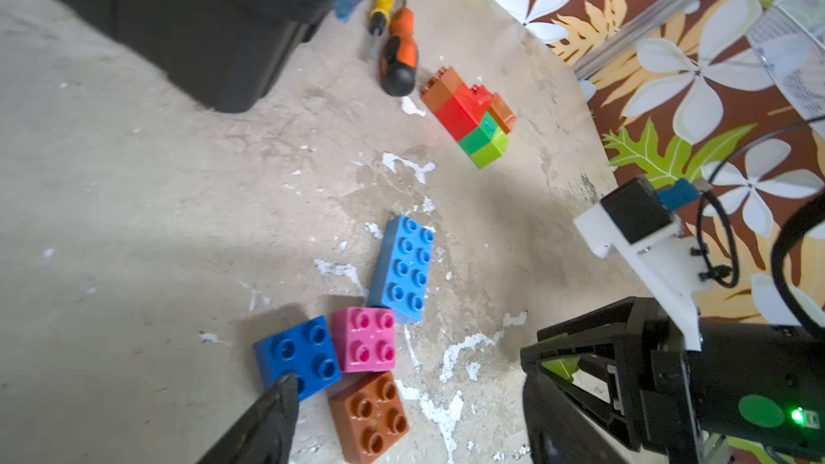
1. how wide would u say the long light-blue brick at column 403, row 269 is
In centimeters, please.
3.6 cm.
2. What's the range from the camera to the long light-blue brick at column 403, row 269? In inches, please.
8.3 in.
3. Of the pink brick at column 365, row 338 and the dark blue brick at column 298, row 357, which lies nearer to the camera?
The dark blue brick.
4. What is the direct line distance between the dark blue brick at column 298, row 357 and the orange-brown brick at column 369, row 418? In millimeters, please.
46 mm.
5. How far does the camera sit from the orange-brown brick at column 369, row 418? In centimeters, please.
16.0 cm.
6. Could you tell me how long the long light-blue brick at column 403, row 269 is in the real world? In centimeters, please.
6.2 cm.
